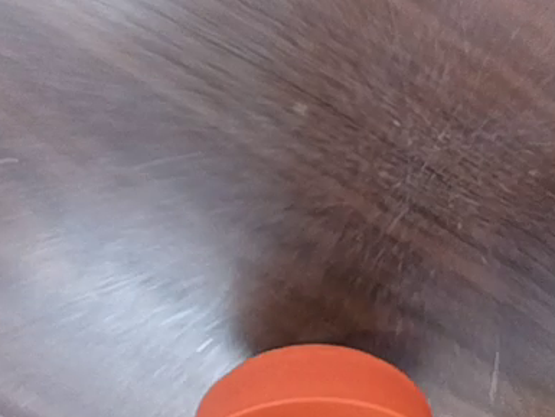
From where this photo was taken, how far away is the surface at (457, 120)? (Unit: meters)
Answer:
0.105 meters.
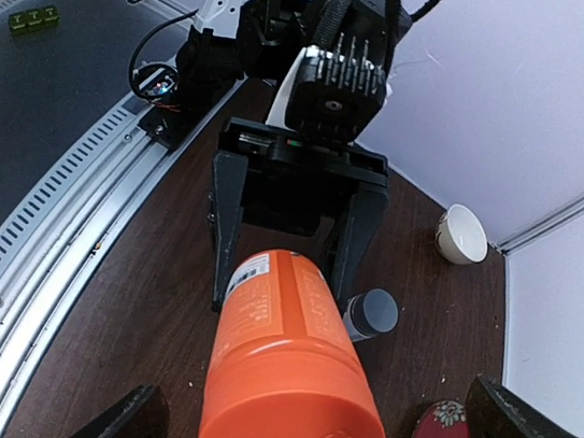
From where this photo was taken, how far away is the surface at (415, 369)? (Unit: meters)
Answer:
0.509 meters.
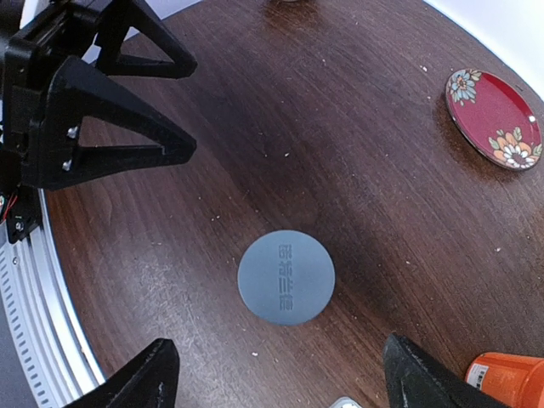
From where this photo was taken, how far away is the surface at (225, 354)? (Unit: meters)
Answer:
0.229 meters.
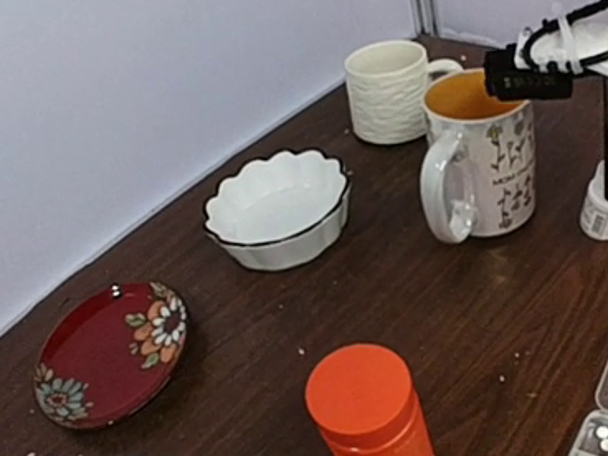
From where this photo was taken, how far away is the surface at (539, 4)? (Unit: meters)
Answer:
0.690 meters.
